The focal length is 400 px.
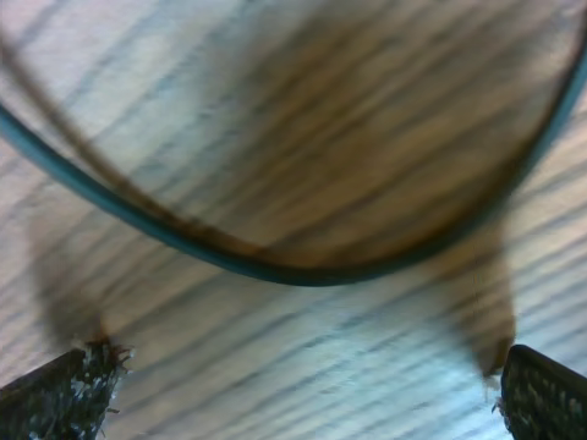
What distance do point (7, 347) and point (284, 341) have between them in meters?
0.067

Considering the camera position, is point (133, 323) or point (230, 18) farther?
point (133, 323)

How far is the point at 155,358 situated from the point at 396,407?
0.063m

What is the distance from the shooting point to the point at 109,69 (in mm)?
75

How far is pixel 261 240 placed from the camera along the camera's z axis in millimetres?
86

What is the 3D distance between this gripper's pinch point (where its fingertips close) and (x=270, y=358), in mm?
10

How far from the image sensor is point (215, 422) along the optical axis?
0.106m

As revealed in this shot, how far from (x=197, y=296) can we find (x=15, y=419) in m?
0.038

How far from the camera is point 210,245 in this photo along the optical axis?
0.286ft

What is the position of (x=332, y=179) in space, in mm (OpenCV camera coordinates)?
(8, -8, 81)

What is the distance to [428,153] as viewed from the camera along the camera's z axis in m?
0.078

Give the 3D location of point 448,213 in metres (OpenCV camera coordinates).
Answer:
(0.033, -0.001, 0.082)

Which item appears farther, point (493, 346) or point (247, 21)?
point (493, 346)

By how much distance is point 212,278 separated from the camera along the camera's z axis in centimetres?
9.0

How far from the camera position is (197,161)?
3.18 inches

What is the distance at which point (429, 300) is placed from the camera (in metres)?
0.091

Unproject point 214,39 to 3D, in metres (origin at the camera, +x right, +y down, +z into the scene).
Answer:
(-0.014, -0.033, 0.073)

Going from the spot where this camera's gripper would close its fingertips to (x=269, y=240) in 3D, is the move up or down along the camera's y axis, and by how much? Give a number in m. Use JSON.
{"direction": "up", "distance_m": 0.030}

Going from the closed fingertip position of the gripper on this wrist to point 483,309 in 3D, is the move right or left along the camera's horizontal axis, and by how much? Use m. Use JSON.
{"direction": "right", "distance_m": 0.040}

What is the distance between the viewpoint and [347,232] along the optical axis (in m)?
0.085

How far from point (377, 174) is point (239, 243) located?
0.108 feet

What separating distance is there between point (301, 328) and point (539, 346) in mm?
59

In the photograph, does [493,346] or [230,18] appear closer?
[230,18]

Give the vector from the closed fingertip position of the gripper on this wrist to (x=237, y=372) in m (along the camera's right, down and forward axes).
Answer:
(-0.018, 0.004, 0.005)
